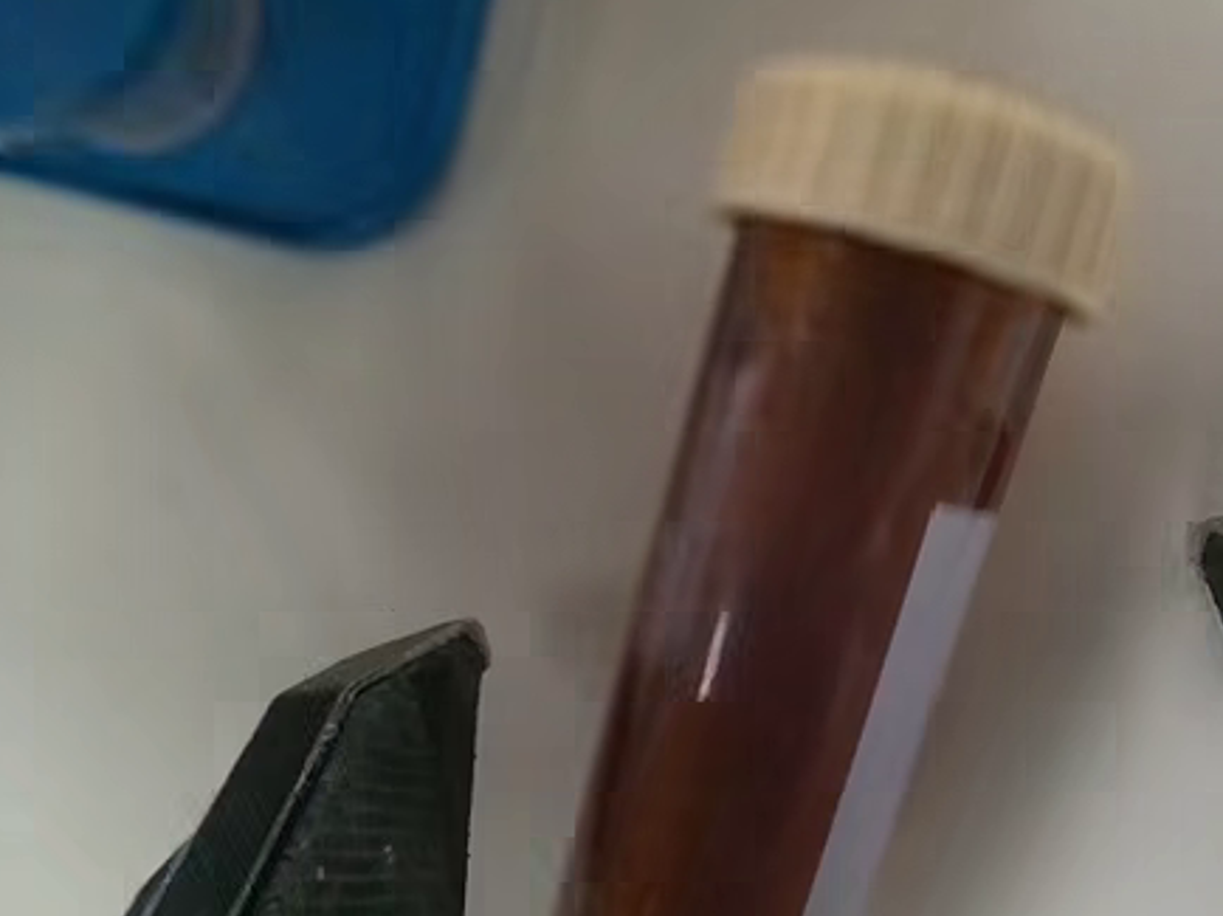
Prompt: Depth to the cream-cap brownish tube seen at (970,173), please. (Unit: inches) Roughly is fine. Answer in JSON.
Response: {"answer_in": 3}

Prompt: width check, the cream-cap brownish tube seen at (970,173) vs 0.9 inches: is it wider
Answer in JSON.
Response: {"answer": false}

